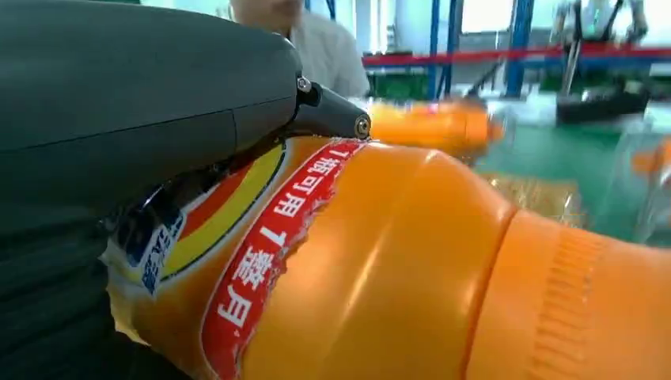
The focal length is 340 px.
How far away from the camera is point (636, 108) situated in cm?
62.8

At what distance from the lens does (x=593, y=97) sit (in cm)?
62.2
